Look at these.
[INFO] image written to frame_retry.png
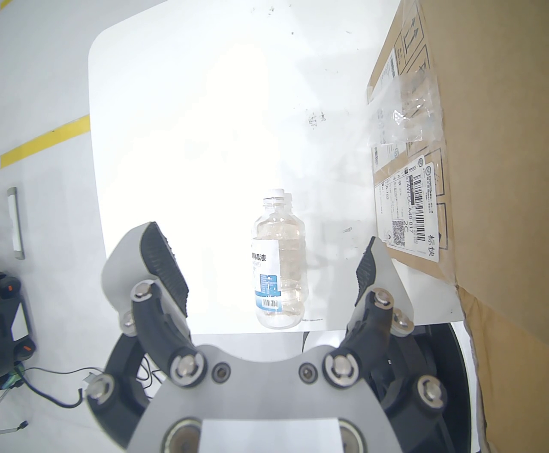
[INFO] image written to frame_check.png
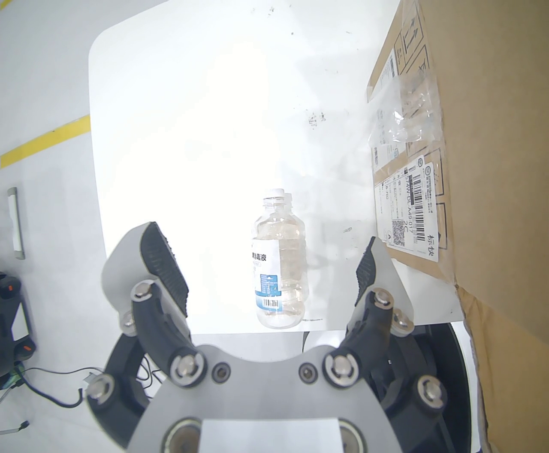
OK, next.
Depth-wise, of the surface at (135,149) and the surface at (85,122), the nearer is the surface at (135,149).
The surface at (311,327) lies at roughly 31.2 cm from the camera.
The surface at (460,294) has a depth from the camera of 13.0 cm.
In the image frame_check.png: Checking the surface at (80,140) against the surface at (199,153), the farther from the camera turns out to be the surface at (80,140).
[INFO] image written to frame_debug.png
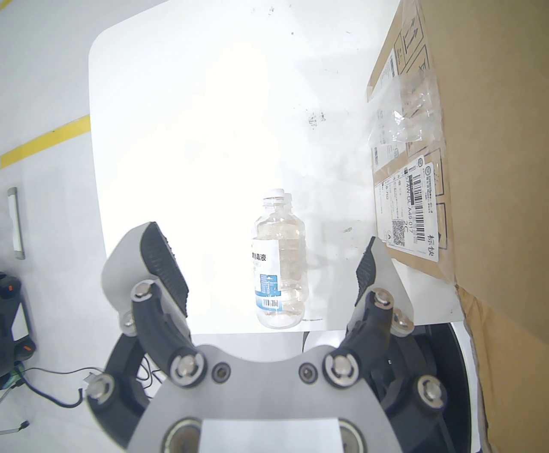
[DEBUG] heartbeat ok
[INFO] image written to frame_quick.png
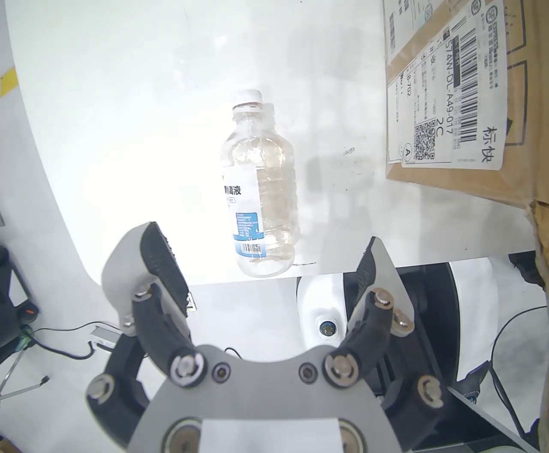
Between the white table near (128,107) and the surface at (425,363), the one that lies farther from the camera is the white table near (128,107).
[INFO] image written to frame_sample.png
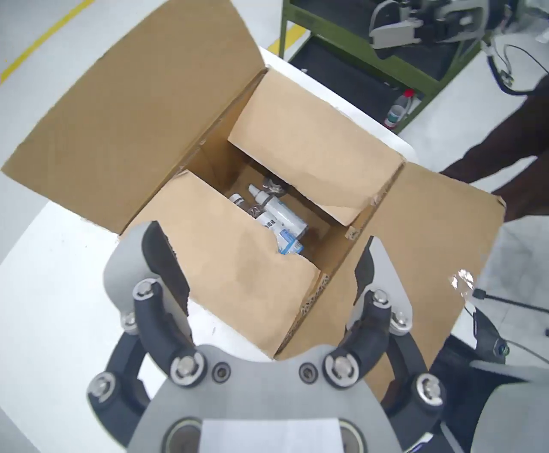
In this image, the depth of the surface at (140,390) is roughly 7.0 cm.
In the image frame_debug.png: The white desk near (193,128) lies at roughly 32.9 cm from the camera.
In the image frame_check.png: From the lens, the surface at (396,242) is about 21.9 cm away.
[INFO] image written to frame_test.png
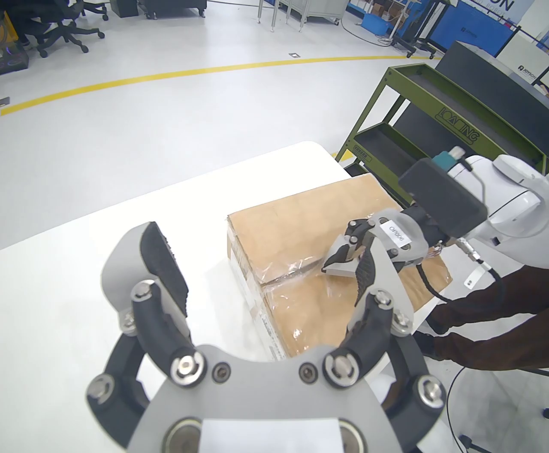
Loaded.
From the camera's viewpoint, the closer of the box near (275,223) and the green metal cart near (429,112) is the box.
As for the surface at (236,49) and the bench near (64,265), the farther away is the surface at (236,49).
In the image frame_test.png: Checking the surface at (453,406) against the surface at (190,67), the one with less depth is the surface at (453,406).
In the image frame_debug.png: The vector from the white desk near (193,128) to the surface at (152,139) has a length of 7.8 cm.
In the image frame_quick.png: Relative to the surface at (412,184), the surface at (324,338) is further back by 36.4 cm.
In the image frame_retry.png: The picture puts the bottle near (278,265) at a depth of 25.1 cm.
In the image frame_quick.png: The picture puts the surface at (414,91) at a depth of 14.9 cm.
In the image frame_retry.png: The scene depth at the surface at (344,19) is 27.7 cm.
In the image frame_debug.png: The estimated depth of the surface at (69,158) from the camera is 111.0 cm.
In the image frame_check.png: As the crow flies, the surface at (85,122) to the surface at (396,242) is 156.5 cm.
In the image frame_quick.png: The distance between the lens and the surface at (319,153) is 22.9 cm.
